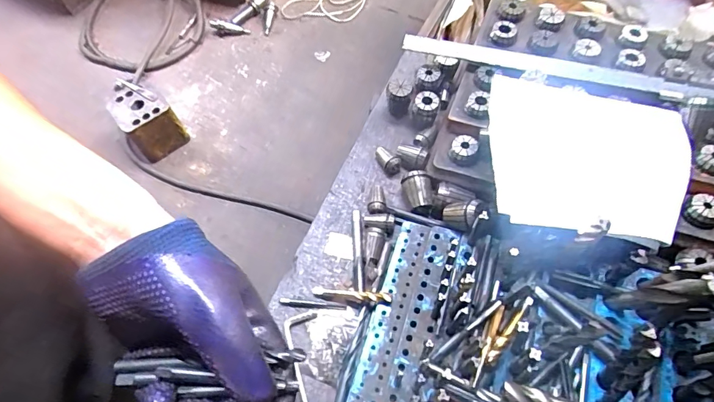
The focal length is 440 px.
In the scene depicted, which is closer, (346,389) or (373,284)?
(346,389)

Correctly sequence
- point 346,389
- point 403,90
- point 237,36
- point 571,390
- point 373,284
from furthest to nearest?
point 237,36 > point 403,90 > point 373,284 > point 346,389 > point 571,390

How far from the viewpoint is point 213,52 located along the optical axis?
67.80 inches

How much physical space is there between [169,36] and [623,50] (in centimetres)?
173.9

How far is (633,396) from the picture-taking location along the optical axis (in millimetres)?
341

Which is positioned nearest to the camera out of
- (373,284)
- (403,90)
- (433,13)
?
(373,284)

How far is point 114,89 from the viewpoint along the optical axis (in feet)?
5.361

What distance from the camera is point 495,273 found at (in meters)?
0.408

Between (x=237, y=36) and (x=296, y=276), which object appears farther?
(x=237, y=36)

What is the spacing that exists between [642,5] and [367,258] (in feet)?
3.724

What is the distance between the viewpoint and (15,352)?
25.3 cm

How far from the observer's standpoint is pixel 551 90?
0.428 meters

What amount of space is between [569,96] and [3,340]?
18.89 inches

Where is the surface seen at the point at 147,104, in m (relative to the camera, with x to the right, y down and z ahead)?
(-0.654, -0.302, 1.386)

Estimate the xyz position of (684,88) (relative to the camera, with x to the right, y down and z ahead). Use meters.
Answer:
(0.326, -0.112, 0.442)

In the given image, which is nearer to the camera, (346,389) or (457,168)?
(346,389)

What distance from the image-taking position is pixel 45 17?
1901mm

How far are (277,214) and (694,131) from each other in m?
1.121

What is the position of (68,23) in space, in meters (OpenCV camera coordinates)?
(-1.225, -0.751, 1.884)

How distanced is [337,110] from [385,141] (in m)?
1.058

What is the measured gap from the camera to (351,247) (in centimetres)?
46.7

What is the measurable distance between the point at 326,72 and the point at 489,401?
58.16 inches

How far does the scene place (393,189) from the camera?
1.628ft
